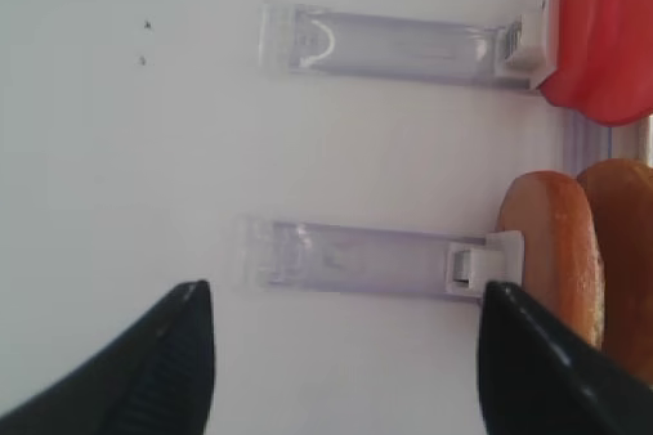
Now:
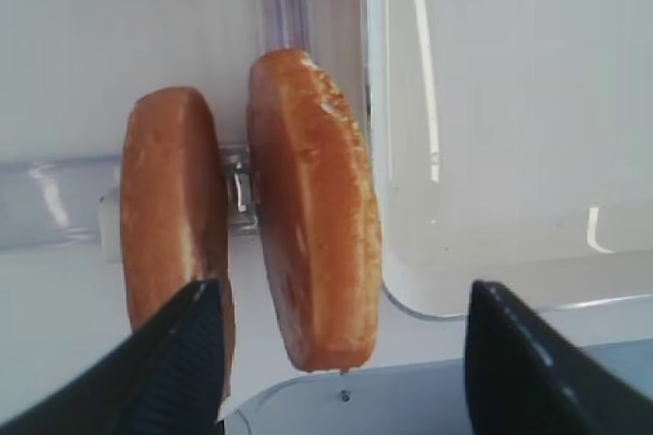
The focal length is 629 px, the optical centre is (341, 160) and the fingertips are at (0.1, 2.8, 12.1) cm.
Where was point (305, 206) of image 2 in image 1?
out of view
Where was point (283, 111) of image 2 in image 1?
[642, 177]
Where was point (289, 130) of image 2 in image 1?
[650, 187]
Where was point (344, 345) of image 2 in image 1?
out of view
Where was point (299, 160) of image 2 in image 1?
out of view
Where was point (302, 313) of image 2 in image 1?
[648, 323]
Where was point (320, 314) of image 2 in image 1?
out of view
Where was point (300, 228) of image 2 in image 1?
out of view
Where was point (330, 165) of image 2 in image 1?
out of view
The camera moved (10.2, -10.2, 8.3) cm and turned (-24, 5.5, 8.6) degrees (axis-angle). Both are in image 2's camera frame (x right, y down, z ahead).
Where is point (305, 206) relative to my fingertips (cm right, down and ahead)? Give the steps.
Same point in image 1: out of view, so can't triangulate
Depth ≈ 14.7 cm
Right of the camera = (x - centre x) * depth / focal length = (305 - 341) * 14.7 / 629 = -0.8 cm
Down from the camera = (y - centre y) * depth / focal length = (206 - 160) * 14.7 / 629 = 1.1 cm
From the fingertips = (right, down, depth) - fingertips = (-0.8, 1.1, 14.7) - (0.1, 2.8, 12.1) = (-0.9, -1.7, 2.6) cm
If I closed now, would that point be between the fingertips? no
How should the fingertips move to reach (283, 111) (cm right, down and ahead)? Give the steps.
Same point in image 1: (642, 177)
Lens distortion: small
Corrected for the turn = (642, 177) rotated by (24, -5.5, -8.6) degrees = (573, -139)
Disparity in x = 573 - 283 = 290 px
Pixels from centre = 573 - 341 = 232 px
Depth = (focal length * move right - pixels from centre * move ahead) / disparity = (629 * 10.2 - 232 * 8.3) / 290 = (6415.8 - 1925.6) / 290 = 4490.2 / 290 = 15.5 cm
Right of the camera = (x - centre x) * depth / focal length = (283 - 341) * 15.5 / 629 = -1.4 cm
Down from the camera = (y - centre y) * depth / focal length = (111 - 160) * 15.5 / 629 = -1.2 cm
From the fingertips = (right, down, depth) - fingertips = (-1.4, -1.2, 15.5) - (0.1, 2.8, 12.1) = (-1.5, -4.0, 3.4) cm
If I closed now, would that point be between the fingertips? no
